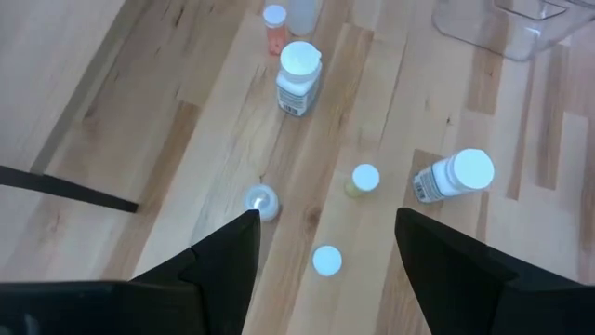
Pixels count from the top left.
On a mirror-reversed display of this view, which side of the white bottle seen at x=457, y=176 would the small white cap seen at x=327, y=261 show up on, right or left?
right

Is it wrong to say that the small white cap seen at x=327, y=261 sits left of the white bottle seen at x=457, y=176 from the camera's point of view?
no

